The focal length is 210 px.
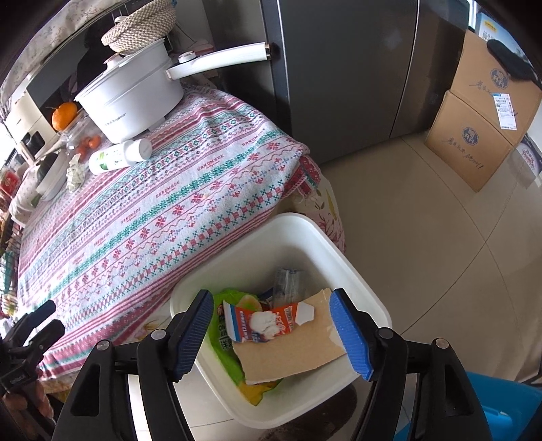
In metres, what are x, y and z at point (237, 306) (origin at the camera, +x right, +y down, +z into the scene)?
(-0.054, 0.103, 0.306)

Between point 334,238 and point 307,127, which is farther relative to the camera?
point 307,127

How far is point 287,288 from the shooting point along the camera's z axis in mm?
387

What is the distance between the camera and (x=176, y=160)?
0.925 feet

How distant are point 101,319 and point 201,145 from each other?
29.3 cm

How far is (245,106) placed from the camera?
1.069ft

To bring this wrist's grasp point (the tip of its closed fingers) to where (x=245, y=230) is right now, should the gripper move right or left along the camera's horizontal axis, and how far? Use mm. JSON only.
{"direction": "left", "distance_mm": 33}

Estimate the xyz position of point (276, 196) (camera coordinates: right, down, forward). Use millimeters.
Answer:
(4, -48, 236)

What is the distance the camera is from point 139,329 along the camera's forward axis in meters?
0.234

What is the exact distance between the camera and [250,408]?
202mm

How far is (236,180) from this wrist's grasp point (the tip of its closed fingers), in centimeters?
14.8

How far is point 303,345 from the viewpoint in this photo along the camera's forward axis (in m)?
0.294

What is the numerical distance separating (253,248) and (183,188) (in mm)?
126

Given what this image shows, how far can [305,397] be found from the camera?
0.630ft

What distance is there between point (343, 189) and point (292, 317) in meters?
0.440

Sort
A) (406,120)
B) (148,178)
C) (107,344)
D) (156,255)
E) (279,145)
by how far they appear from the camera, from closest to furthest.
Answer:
(107,344) → (156,255) → (279,145) → (148,178) → (406,120)

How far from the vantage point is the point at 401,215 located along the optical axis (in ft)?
1.774

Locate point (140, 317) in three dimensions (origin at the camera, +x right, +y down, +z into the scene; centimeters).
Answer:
(-17.5, 10.3, 22.2)

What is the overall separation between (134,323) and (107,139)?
50.2 centimetres

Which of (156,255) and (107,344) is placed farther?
(156,255)

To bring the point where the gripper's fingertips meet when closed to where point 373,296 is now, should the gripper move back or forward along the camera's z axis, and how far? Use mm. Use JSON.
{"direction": "forward", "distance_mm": 88}

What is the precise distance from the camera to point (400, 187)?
57.9 centimetres

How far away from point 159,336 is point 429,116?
3.441 feet

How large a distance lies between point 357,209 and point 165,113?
1.807 ft

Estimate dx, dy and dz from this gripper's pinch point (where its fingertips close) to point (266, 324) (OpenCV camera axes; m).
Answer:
(-0.010, 0.093, 0.169)

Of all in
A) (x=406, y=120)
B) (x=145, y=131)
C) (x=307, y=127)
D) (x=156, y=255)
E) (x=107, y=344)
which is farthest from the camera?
(x=406, y=120)

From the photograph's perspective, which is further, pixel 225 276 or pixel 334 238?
pixel 334 238
